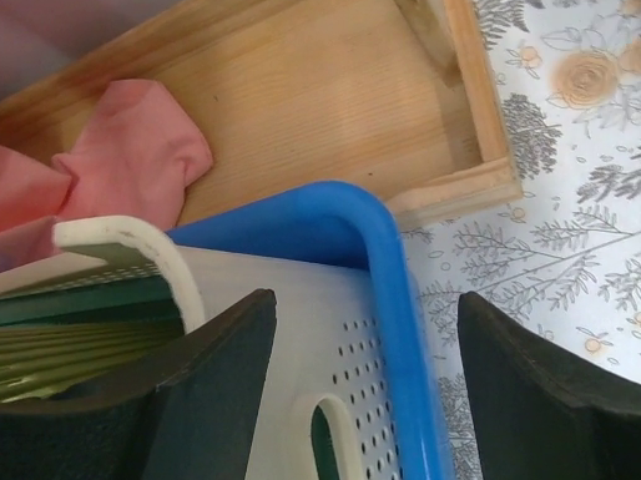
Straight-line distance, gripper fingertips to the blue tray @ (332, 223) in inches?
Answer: 4.4
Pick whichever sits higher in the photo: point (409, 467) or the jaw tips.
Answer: the jaw tips
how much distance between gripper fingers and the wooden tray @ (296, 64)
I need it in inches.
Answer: 12.7
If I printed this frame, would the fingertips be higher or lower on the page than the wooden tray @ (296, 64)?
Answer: lower
